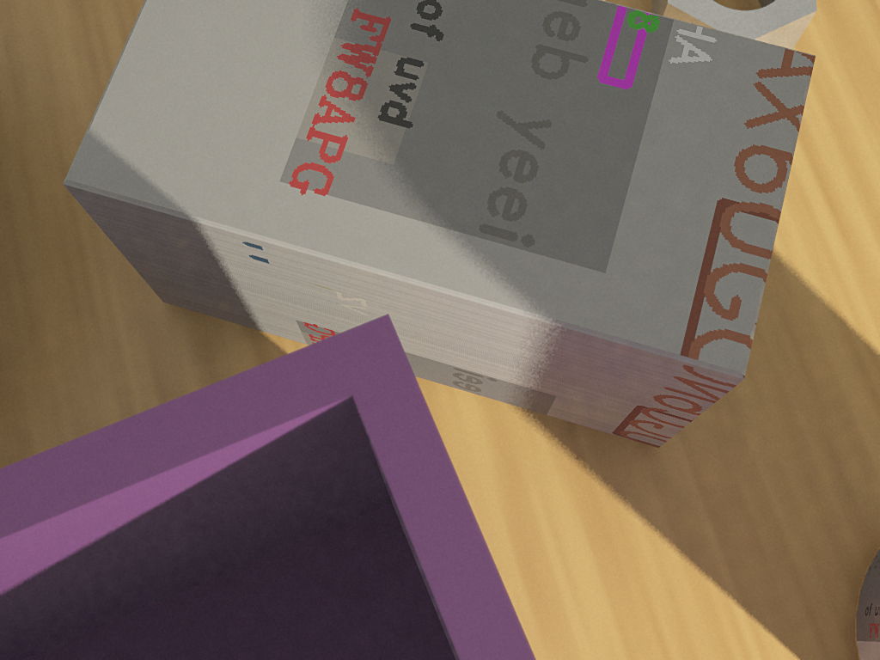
- From this vantage point, how far off is the box near (461,188)? Round it.
- 0.19 m
- Give me the range from the camera to the point at (482,547). Round it.
- 0.12 m
- Does the camera see the point at (273,87) at a greater distance than the point at (32,94)?
- No
- How far away from the viewer does the point at (417,343) sit? Round it.
- 0.22 m
- closest to cam between the point at (455,645) and the point at (467,96)?
- The point at (455,645)
- How far away does the point at (396,631) sit from the point where this was shot? Round it.
- 0.23 m
